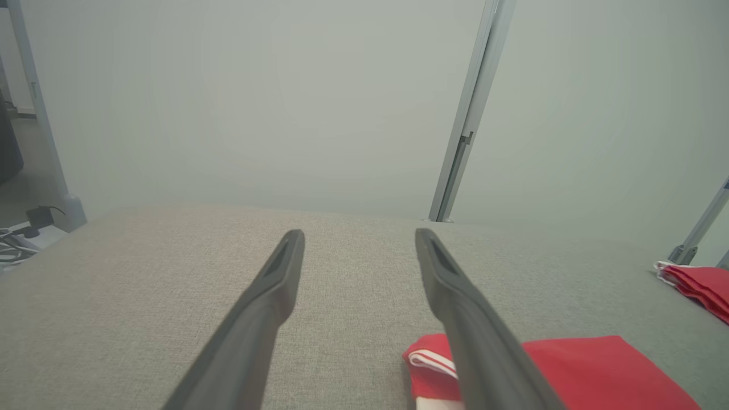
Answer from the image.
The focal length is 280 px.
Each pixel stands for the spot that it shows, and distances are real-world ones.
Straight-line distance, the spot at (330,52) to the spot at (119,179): 23 in.
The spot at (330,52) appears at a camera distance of 23 in.
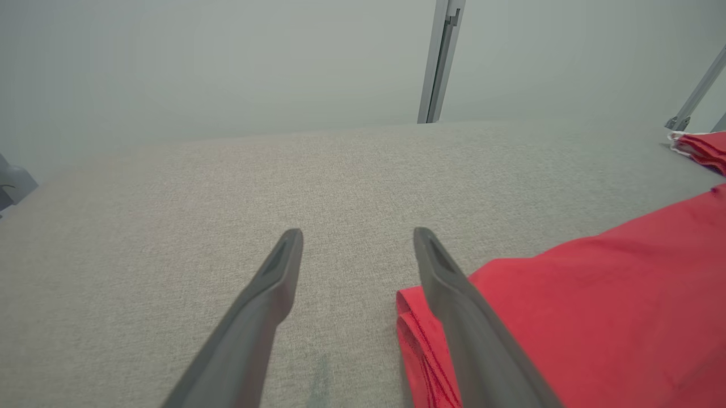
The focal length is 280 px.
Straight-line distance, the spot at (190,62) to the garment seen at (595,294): 27 in.
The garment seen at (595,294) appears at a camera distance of 7 in.
